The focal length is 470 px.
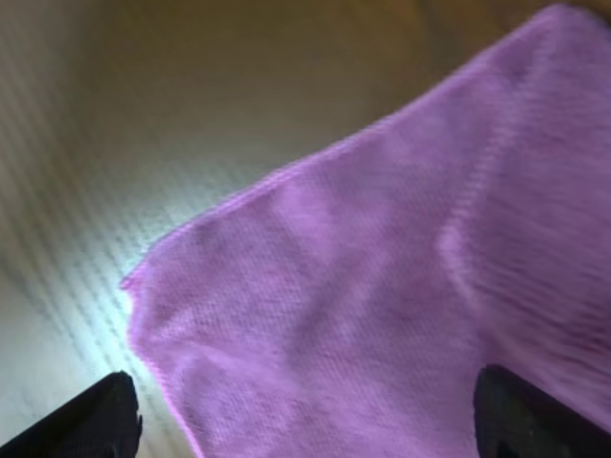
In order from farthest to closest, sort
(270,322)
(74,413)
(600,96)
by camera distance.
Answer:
(270,322)
(600,96)
(74,413)

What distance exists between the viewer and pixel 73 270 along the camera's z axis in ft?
0.628

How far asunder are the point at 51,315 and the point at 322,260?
119 mm

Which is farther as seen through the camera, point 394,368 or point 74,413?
point 394,368

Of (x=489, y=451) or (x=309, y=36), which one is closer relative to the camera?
(x=489, y=451)

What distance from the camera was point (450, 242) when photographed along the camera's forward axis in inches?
6.25

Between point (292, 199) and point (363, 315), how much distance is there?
0.159 ft

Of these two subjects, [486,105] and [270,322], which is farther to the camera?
[270,322]

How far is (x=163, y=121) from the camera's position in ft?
0.585

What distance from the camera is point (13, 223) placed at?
7.73 inches

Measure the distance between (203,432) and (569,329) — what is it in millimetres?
138

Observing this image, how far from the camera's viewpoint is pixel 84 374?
194 millimetres

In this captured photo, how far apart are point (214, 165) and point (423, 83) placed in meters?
0.079

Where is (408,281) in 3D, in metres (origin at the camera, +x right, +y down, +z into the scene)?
(0.035, 0.018, 0.163)

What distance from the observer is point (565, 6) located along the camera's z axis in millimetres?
146

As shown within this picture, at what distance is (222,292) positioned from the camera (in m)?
0.178

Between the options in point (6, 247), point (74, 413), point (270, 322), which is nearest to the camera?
point (74, 413)

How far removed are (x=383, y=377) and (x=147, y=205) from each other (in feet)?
0.360

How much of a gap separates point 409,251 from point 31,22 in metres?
0.175

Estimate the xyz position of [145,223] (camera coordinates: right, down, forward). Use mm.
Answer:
(-62, -2, 183)

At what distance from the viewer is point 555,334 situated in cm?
15.4

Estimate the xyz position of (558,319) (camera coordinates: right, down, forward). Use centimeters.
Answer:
(8.2, 2.9, 15.3)

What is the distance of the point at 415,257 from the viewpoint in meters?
0.162
